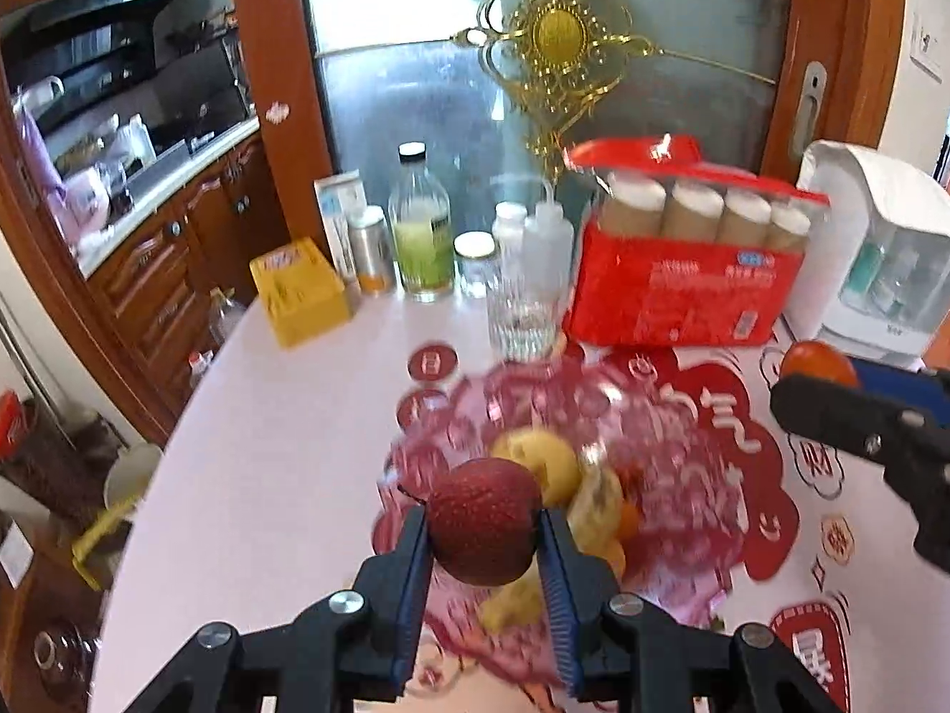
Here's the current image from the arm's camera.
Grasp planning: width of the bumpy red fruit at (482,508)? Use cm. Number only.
2.7

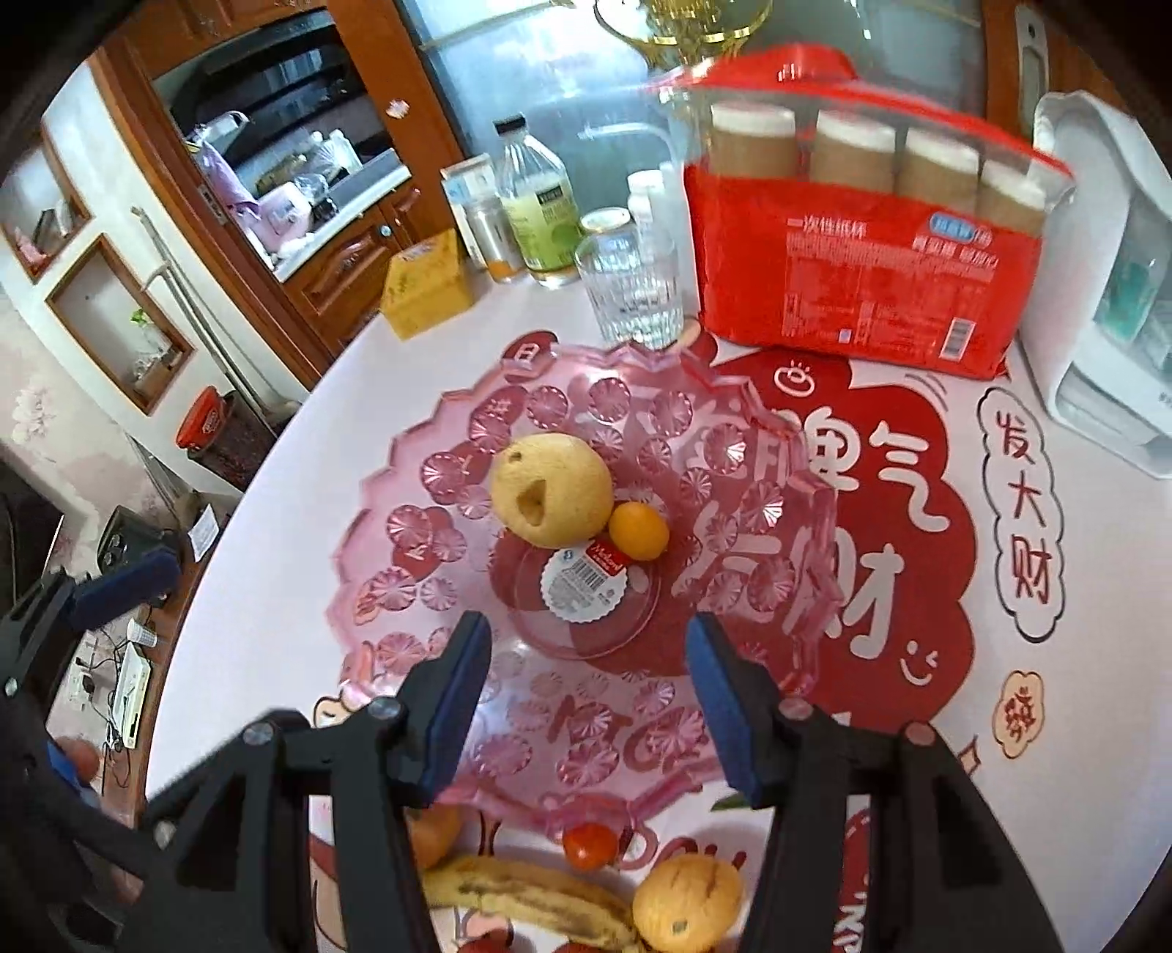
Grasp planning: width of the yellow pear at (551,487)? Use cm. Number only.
7.1

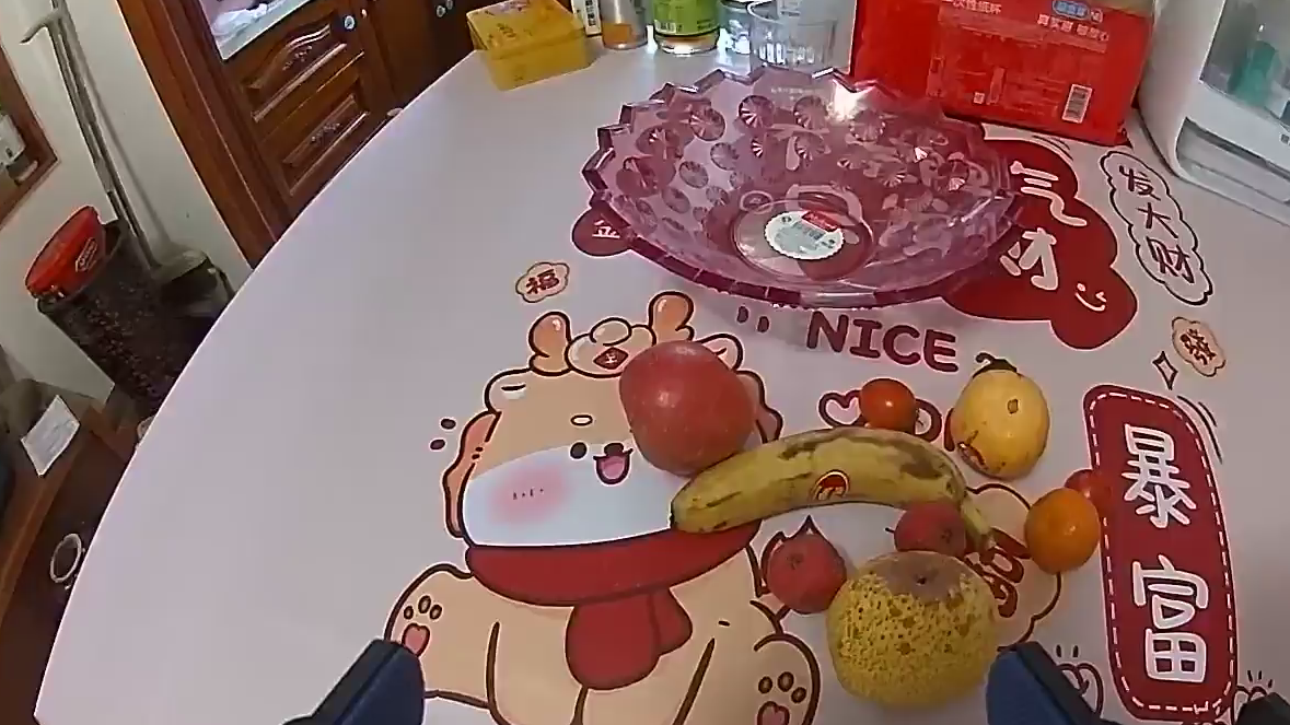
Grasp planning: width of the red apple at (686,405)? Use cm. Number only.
5.5

